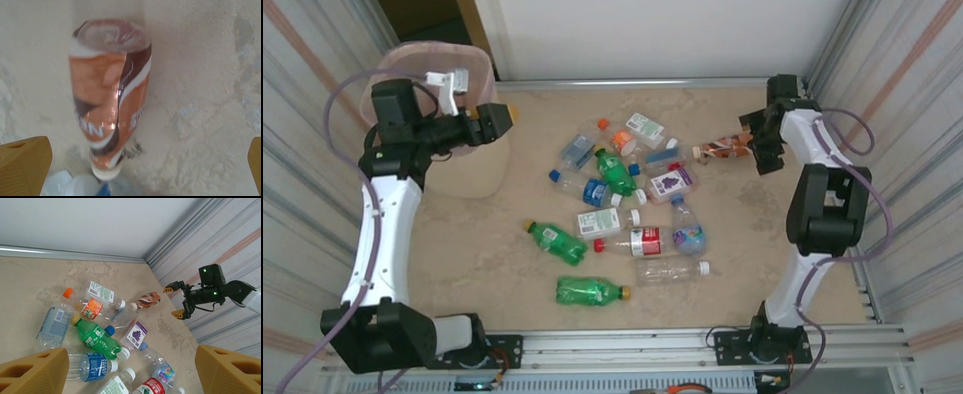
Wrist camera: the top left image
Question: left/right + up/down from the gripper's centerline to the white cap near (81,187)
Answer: Left 8.1 centimetres, down 15.3 centimetres

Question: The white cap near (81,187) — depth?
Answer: 23.5 centimetres

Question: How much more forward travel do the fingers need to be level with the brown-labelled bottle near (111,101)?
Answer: 4.4 centimetres

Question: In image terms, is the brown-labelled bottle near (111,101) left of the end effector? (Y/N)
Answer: Y

